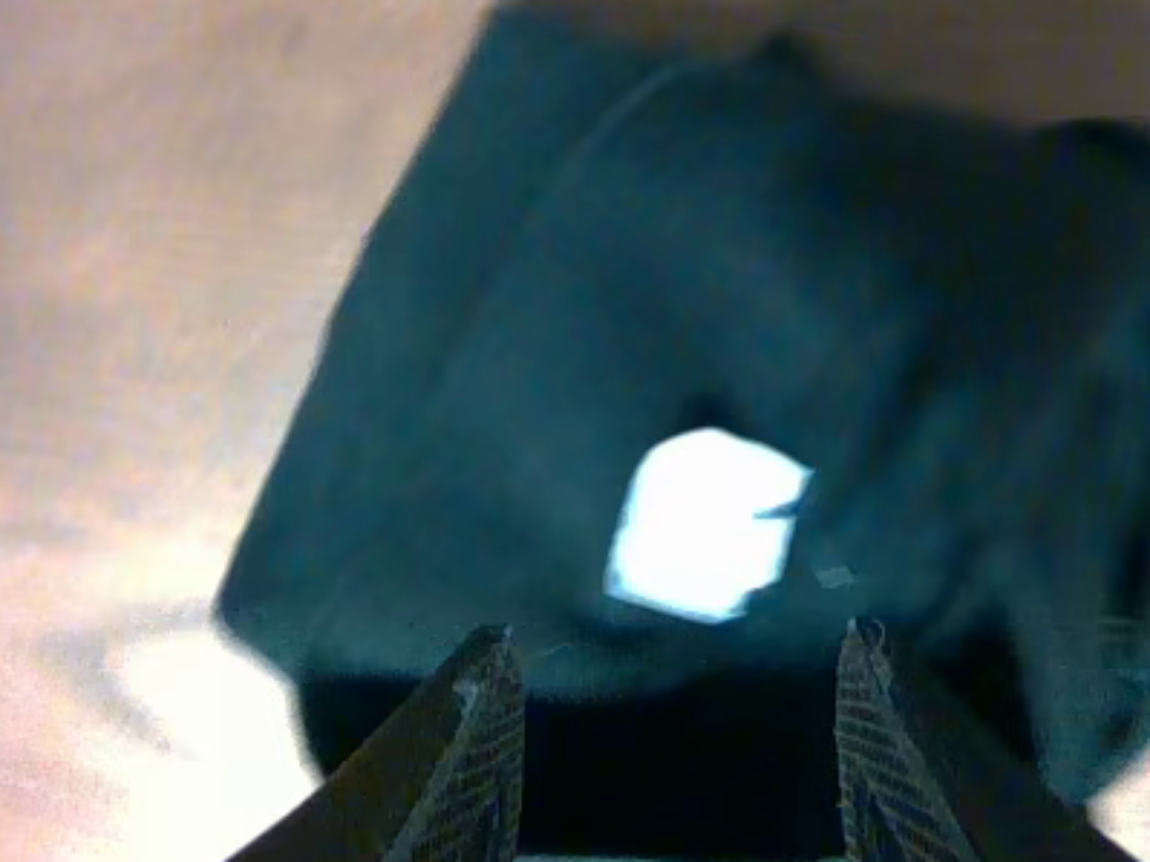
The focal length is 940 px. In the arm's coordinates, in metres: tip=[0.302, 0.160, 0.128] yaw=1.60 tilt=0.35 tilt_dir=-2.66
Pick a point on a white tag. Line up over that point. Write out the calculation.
White tag: pixel (704, 517)
Going straight down, the gripper lands at: (748, 475)
Offset right in the picture ≈ -0.009 m
Offset up in the picture ≈ -0.009 m
Picture right, in the arm's axes = (cos(yaw), sin(yaw)) = (cos(1.60), sin(1.60)) = (-0.029, 1.000)
Picture up, in the arm's axes = (-sin(yaw), cos(yaw)) = (-1.000, -0.029)
Move = offset right × picture right + offset up × picture up = -0.009 × (-0.029, 1.000) + (-0.009) × (-1.000, -0.029) = (0.009, -0.009) m
Target = tip + move = (0.302, 0.160) + (0.009, -0.009) = (0.311, 0.151) m
Length of the move = √(0.009² + (-0.009)²) = 0.013 m
Lined up before the move (within 0.02 m)? 0.013 < 0.02, so yes
